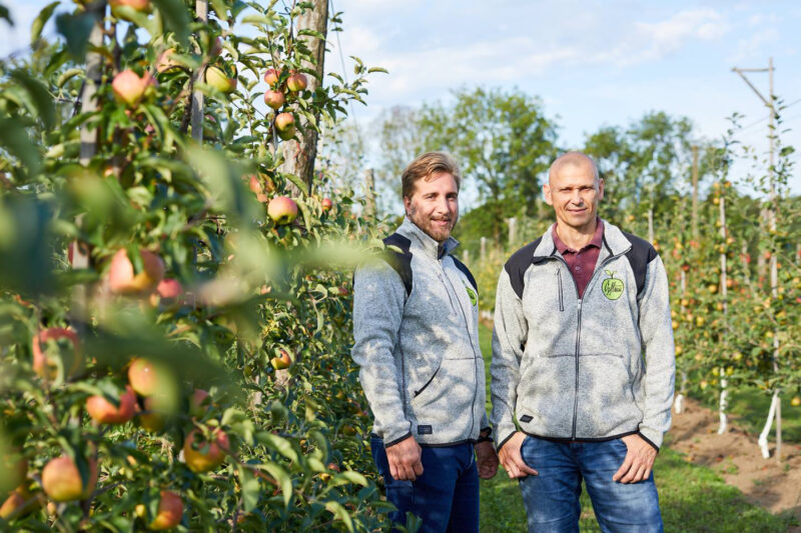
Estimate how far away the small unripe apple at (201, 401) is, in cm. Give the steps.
Edges: (199, 389), (199, 416)
Physical size ≈ 4.0 cm
Size in pixels = 416 - 389 = 27 px
Focal length ≈ 670 px
Distance = focal length * physical size / size in pixels = 670 * 4.0 / 27 = 99.3 cm
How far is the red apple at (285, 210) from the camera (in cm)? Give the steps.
Edges: (267, 210), (298, 210)
Physical size ≈ 7.5 cm
Size in pixels = 298 - 267 = 31 px
Distance = focal length * physical size / size in pixels = 670 * 7.5 / 31 = 162.1 cm
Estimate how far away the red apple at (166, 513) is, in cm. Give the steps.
Edges: (172, 491), (159, 530)
Physical size ≈ 6.1 cm
Size in pixels = sqrt((172 - 159)^2 + (530 - 491)^2) = 41 px
Distance = focal length * physical size / size in pixels = 670 * 6.1 / 41 = 99.7 cm
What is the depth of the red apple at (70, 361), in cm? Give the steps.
Edges: (51, 327), (51, 378)
Physical size ≈ 6.5 cm
Size in pixels = 378 - 327 = 51 px
Distance = focal length * physical size / size in pixels = 670 * 6.5 / 51 = 85.4 cm
